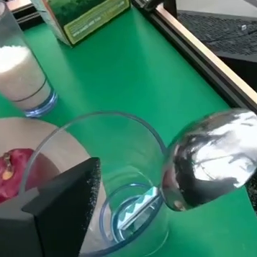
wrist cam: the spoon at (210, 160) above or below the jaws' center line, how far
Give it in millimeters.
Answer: Up 11 millimetres
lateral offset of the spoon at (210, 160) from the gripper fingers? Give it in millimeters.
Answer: Right 13 millimetres
